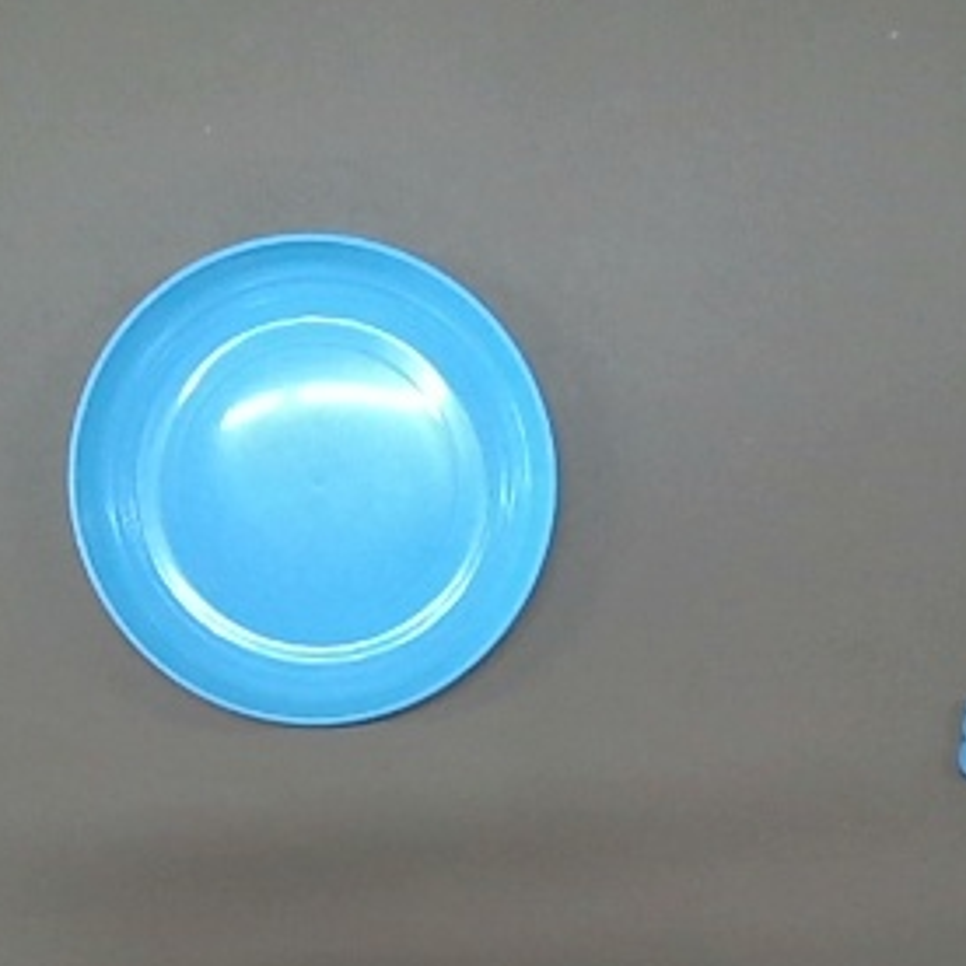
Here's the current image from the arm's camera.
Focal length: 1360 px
Operator: To pick up the blue plate located at (309,481), how wide is it across? Tell me briefly.
Robot: 196 mm or so.
Operator: What is the depth value of the blue plate located at (309,481)? Answer in a sentence.
Robot: The blue plate located at (309,481) sits about 566 mm away.
